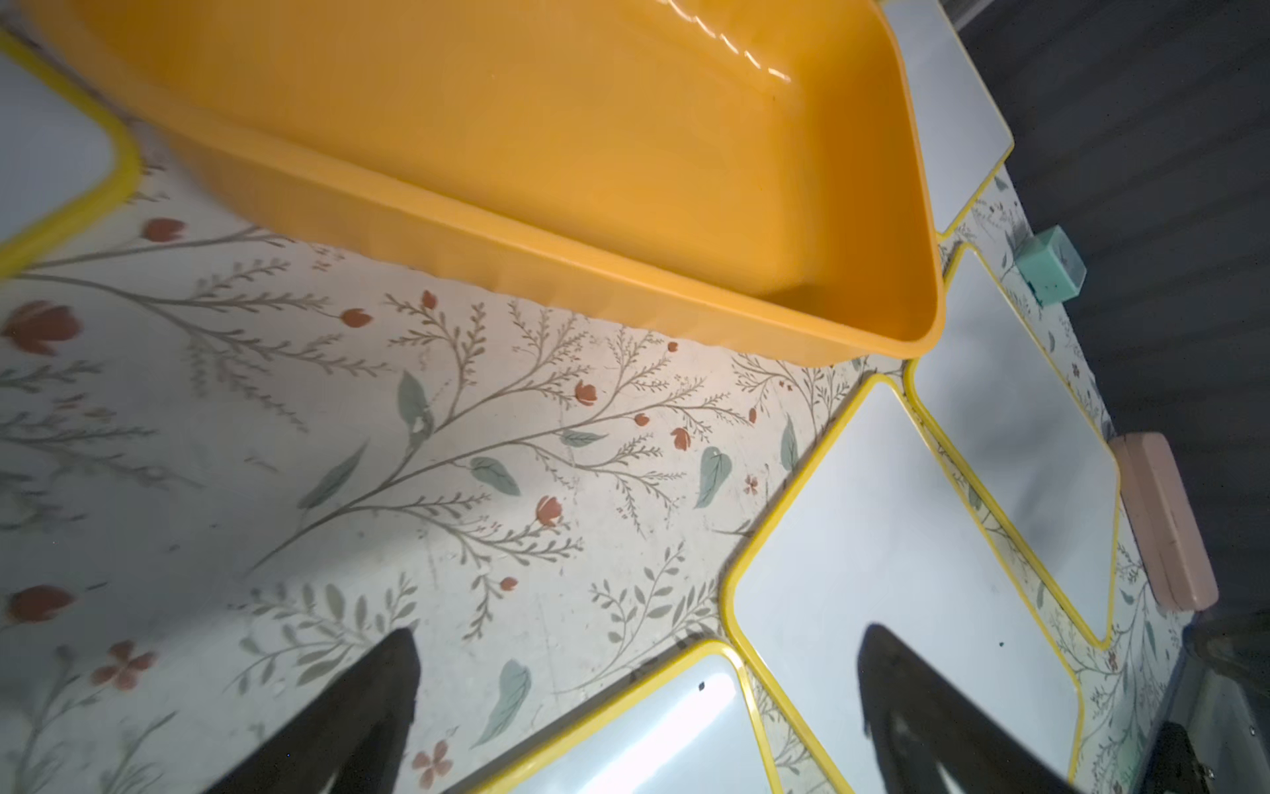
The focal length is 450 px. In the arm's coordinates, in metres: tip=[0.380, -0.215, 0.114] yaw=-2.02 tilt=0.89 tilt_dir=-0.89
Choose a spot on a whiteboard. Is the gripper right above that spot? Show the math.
Whiteboard: at (870, 547)
Where the gripper would land: (521, 603)
Gap right in the picture ≈ 0.217 m
Gap up in the picture ≈ 0.019 m
Picture right, in the arm's axes = (cos(yaw), sin(yaw)) = (cos(-2.02), sin(-2.02)) = (-0.434, -0.901)
Picture up, in the arm's axes = (-sin(yaw), cos(yaw)) = (0.901, -0.434)
Move = gap right × picture right + gap up × picture up = 0.217 × (-0.434, -0.901) + 0.019 × (0.901, -0.434) = (-0.077, -0.204) m
Target = tip + move = (0.380, -0.215) + (-0.077, -0.204) = (0.303, -0.419) m
Length of the move = √((-0.077)² + (-0.204)²) = 0.218 m
Lined up (within 0.02 m)? 0.218 ≥ 0.02, so no
